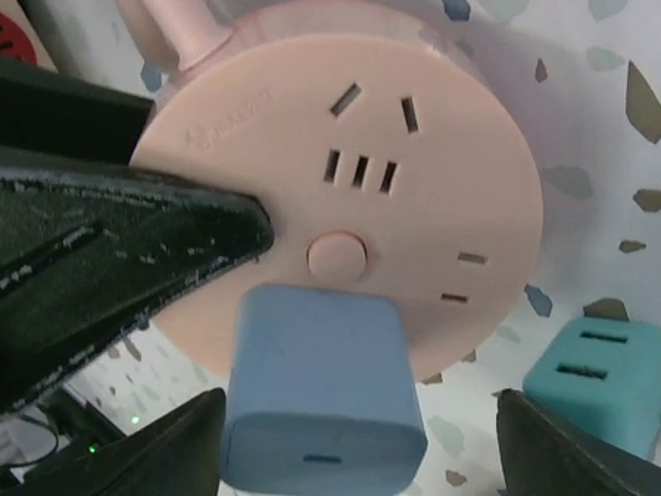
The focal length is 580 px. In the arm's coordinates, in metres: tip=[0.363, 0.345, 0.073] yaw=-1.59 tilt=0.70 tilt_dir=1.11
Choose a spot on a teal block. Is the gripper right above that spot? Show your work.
Teal block: at (598, 376)
Spot straight below the gripper: (361, 403)
Offset right in the picture ≈ 0.047 m
Offset up in the picture ≈ 0.009 m
Picture right, in the arm's axes = (cos(yaw), sin(yaw)) = (cos(-1.59), sin(-1.59)) = (-0.019, -1.000)
Picture up, in the arm's axes = (-sin(yaw), cos(yaw)) = (1.000, -0.019)
Move = offset right × picture right + offset up × picture up = 0.047 × (-0.019, -1.000) + 0.009 × (1.000, -0.019) = (0.008, -0.047) m
New position = tip + move = (0.363, 0.345) + (0.008, -0.047) = (0.371, 0.298) m
Distance to move = √(0.008² + (-0.047)²) = 0.048 m
Lined up (within 0.02 m)? 0.048 ≥ 0.02, so no
